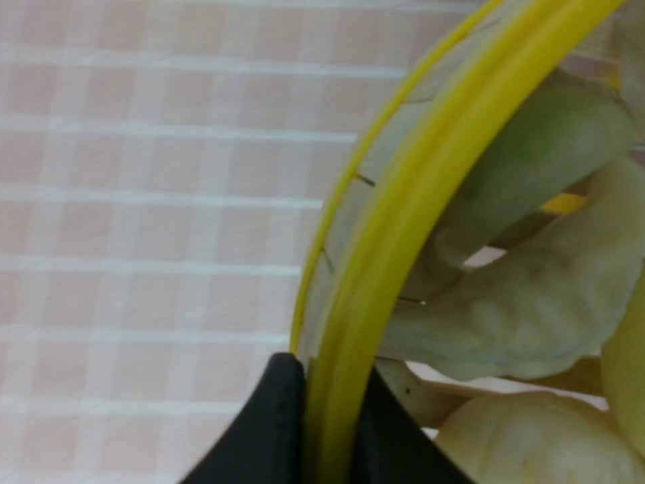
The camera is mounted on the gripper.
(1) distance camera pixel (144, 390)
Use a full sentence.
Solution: Looking through the camera, pixel (144, 390) is about 0.336 metres away.
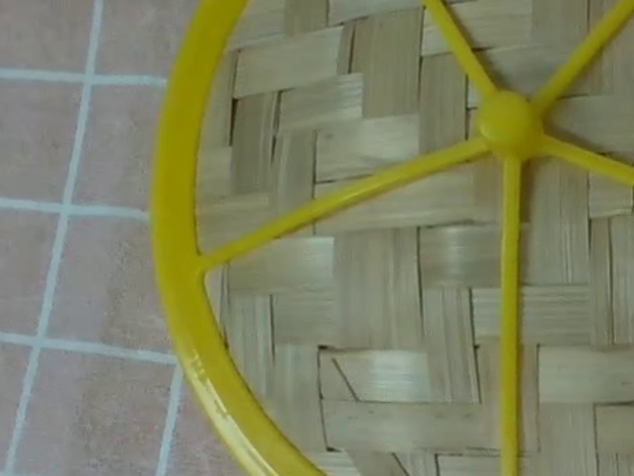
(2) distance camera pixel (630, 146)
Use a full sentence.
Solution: Looking through the camera, pixel (630, 146) is about 0.291 metres away.
